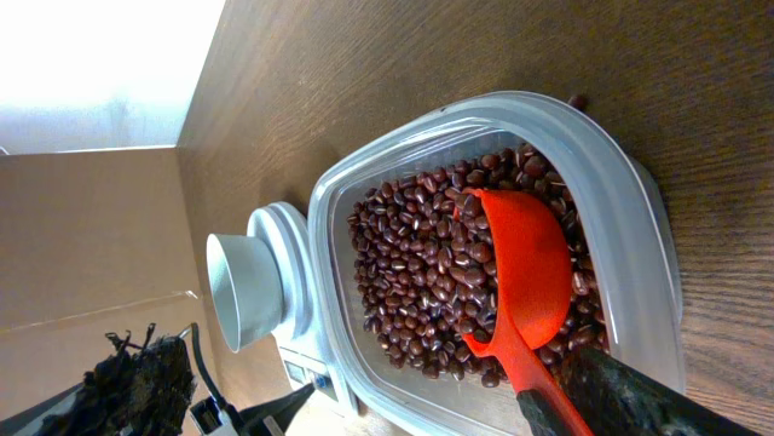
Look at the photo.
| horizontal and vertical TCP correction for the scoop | right: 4.5 cm, up: 1.4 cm |
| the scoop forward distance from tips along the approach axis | 3.4 cm |
